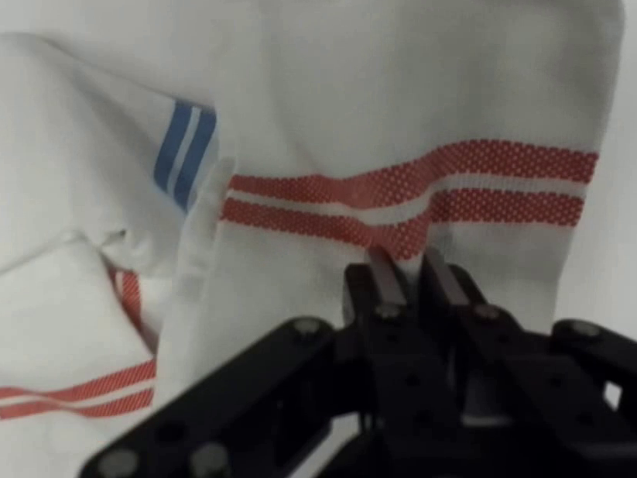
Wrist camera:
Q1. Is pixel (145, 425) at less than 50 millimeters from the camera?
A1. No.

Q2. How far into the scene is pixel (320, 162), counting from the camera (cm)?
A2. Roughly 18.0 centimeters.

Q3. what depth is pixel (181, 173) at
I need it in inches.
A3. Roughly 13.1 inches.

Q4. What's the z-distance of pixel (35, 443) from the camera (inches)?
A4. Roughly 13.4 inches.

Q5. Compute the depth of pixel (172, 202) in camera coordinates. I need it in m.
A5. Roughly 0.320 meters.

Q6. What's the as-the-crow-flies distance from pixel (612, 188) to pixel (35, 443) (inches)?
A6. Roughly 15.8 inches.

